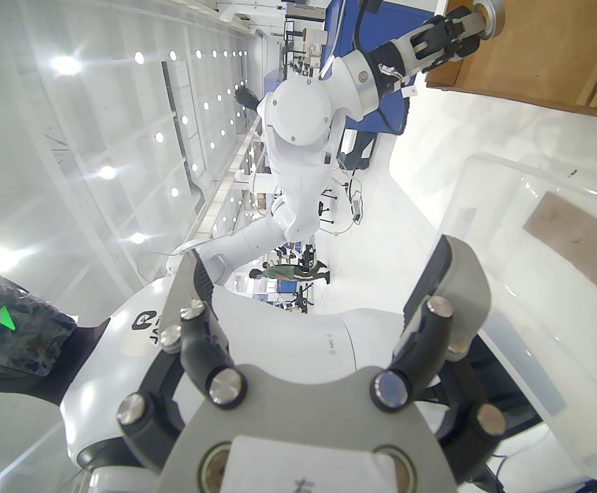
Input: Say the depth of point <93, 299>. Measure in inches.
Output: 111.8
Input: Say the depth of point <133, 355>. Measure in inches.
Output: 12.0
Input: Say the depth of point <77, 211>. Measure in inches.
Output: 101.1
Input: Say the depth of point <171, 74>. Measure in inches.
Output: 153.4
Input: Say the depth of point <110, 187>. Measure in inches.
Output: 118.0
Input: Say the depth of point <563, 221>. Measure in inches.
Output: 10.1
